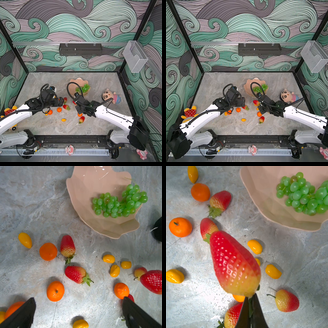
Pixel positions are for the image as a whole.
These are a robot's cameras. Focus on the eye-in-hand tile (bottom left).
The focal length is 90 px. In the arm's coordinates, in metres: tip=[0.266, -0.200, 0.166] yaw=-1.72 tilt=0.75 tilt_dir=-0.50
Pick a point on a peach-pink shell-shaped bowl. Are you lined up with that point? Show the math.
Peach-pink shell-shaped bowl: pixel (71, 194)
Spot straight below the gripper: (62, 283)
Error right in the picture ≈ 0.009 m
Error up in the picture ≈ 0.208 m
Picture right, in the arm's axes = (cos(yaw), sin(yaw)) = (cos(-1.72), sin(-1.72)) = (-0.149, -0.989)
Picture up, in the arm's axes = (-sin(yaw), cos(yaw)) = (0.989, -0.149)
Move = error right × picture right + error up × picture up = 0.009 × (-0.149, -0.989) + 0.208 × (0.989, -0.149) = (0.204, -0.040) m
Goal = tip + move = (0.266, -0.200) + (0.204, -0.040) = (0.470, -0.240) m
Distance to move = √(0.204² + (-0.040)²) = 0.208 m
Lined up (within 0.02 m)? 0.208 ≥ 0.02, so no
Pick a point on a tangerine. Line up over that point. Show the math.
Tangerine: pixel (55, 291)
Spot straight below the gripper: (62, 283)
Error right in the picture ≈ -0.016 m
Error up in the picture ≈ -0.015 m
Picture right, in the arm's axes = (cos(yaw), sin(yaw)) = (cos(-1.72), sin(-1.72)) = (-0.149, -0.989)
Picture up, in the arm's axes = (-sin(yaw), cos(yaw)) = (0.989, -0.149)
Move = error right × picture right + error up × picture up = -0.016 × (-0.149, -0.989) + (-0.015) × (0.989, -0.149) = (-0.012, 0.018) m
Goal = tip + move = (0.266, -0.200) + (-0.012, 0.018) = (0.254, -0.182) m
Distance to move = √((-0.012)² + 0.018²) = 0.022 m
Lined up to begin with (within 0.02 m)? 0.022 ≥ 0.02, so no
